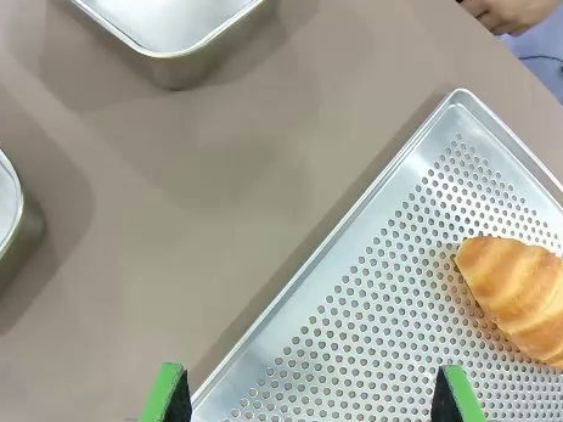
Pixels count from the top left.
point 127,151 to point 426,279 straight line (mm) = 211
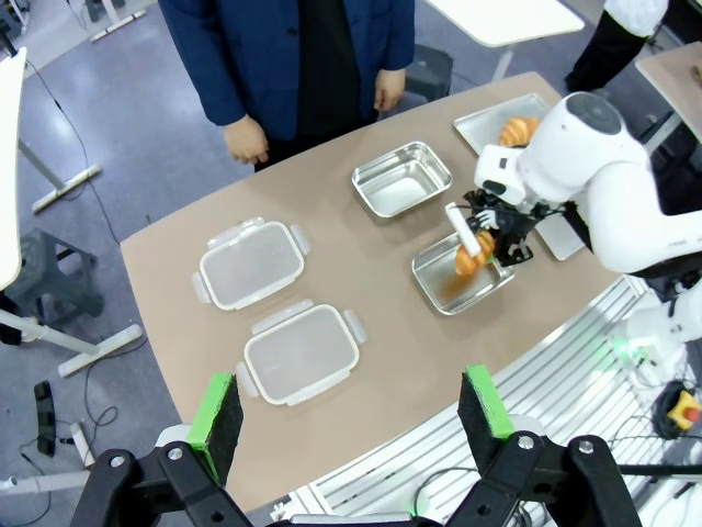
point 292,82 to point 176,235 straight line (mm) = 391
